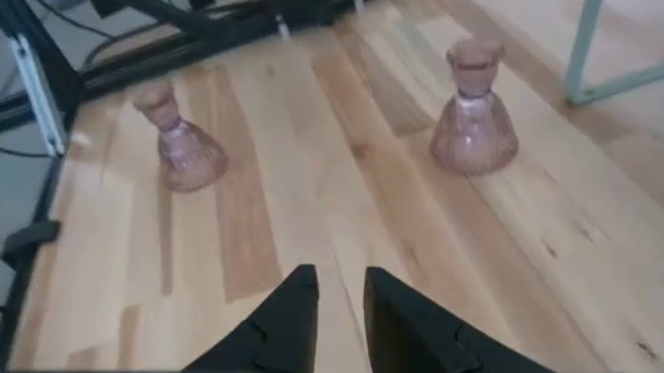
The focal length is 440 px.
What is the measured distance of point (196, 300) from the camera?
331 mm

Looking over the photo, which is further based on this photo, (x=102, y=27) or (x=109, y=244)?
(x=102, y=27)

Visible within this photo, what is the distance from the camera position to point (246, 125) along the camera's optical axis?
1.570 ft

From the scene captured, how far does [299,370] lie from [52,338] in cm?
36.3

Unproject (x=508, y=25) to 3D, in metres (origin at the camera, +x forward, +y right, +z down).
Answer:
(0.499, 0.189, -0.174)

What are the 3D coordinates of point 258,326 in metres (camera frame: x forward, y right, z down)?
(0.070, -0.012, 0.023)

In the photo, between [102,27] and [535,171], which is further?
[102,27]

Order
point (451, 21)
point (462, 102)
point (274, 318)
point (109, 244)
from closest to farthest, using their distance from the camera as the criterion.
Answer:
1. point (274, 318)
2. point (462, 102)
3. point (109, 244)
4. point (451, 21)

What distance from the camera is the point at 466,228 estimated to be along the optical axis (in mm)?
328

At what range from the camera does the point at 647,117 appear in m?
0.37

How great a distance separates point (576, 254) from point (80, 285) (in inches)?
15.24

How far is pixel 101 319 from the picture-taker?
0.34 meters

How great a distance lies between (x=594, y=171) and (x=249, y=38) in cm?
45.3

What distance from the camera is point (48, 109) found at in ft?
1.74

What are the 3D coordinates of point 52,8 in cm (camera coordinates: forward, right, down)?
(62.0, -40.4, -25.7)

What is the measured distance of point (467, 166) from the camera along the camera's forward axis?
362mm

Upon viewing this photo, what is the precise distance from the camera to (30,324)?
0.35 meters

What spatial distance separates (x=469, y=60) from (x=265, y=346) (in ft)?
0.97

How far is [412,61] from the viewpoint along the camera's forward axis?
1.611 feet

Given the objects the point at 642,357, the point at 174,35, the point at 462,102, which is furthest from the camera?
the point at 174,35

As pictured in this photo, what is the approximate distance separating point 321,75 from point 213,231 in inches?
9.17

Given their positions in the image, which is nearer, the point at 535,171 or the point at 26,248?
the point at 535,171

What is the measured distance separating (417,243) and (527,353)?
102 mm
